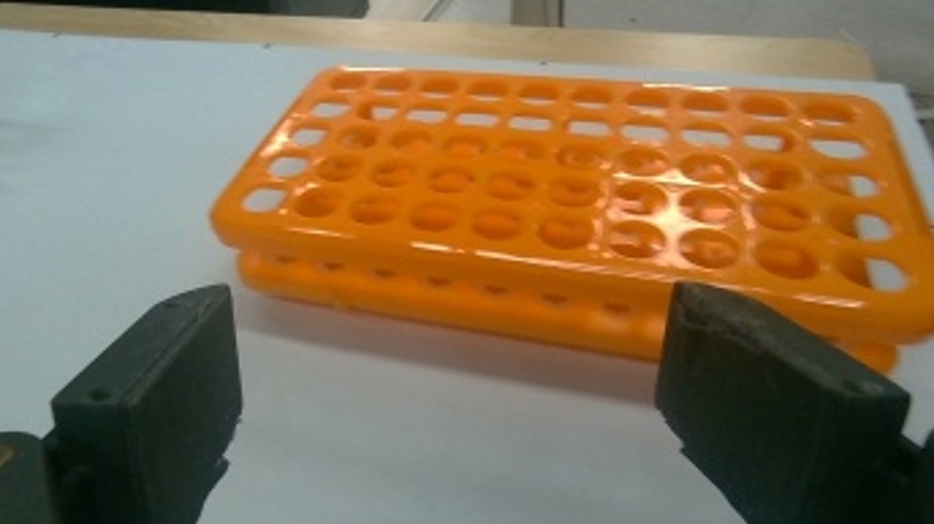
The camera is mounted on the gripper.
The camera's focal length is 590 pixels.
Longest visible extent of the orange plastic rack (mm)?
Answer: It's 239 mm long.
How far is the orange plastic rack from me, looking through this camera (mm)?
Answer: About 209 mm.
